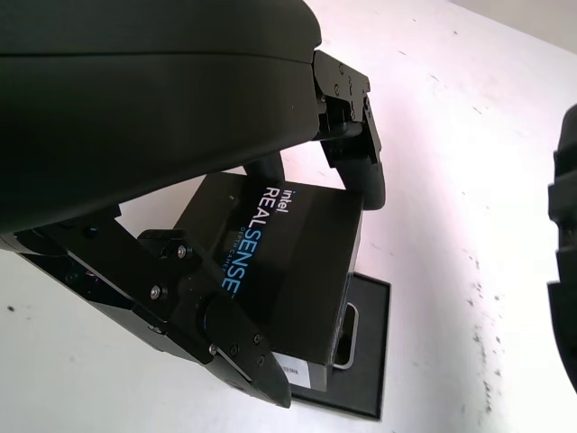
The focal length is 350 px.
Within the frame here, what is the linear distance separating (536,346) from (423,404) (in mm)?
134

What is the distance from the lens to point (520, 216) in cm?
37.1

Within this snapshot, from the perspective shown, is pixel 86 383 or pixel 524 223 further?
pixel 524 223

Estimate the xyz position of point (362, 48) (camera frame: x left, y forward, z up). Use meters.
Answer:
(-0.090, 0.420, 0.197)

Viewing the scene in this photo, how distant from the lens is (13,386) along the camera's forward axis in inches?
8.05

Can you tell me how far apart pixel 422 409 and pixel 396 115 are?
0.912 feet

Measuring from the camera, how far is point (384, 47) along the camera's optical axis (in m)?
0.433

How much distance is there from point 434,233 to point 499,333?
0.341 ft

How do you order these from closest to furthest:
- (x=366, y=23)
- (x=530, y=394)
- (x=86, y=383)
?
(x=86, y=383) → (x=530, y=394) → (x=366, y=23)

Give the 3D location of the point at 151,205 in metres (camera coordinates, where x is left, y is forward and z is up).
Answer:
(0.103, 0.268, 0.006)

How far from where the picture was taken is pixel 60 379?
0.694ft

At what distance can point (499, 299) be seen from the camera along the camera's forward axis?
1.065 feet

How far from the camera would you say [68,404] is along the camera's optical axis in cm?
20.8

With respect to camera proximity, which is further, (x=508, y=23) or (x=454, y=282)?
(x=508, y=23)

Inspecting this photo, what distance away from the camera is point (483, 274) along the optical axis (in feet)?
1.084

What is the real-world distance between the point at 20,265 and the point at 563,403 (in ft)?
1.416

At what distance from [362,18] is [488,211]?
285 mm

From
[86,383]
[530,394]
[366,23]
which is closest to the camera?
[86,383]

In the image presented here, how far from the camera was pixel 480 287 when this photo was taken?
325 millimetres

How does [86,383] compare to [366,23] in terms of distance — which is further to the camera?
[366,23]

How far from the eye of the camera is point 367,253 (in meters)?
0.298

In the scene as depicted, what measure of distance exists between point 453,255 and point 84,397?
0.309 meters

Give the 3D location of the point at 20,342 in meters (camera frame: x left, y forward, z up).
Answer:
(0.161, 0.210, -0.077)
